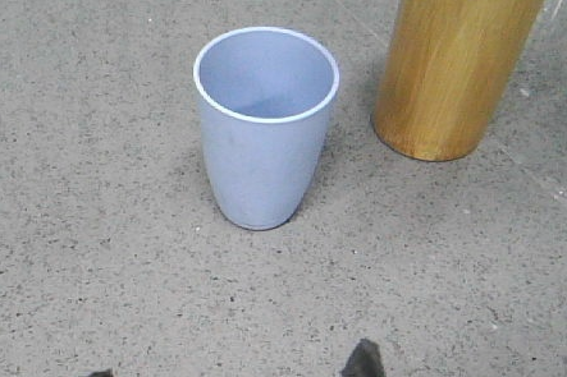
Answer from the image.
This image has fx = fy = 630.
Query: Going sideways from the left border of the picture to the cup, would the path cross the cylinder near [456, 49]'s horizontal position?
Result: No
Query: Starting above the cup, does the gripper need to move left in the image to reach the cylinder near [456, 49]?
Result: No
